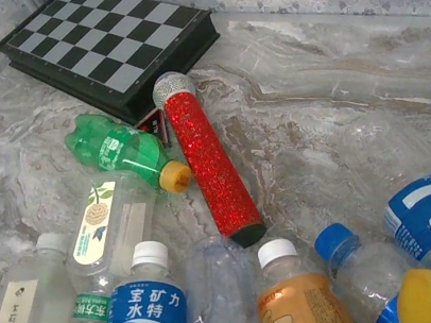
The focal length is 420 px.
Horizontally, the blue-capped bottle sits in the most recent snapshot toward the right.
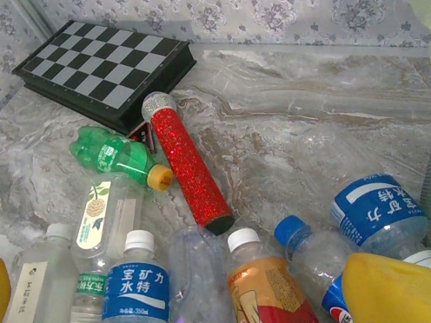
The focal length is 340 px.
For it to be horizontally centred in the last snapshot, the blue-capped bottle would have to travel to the left.
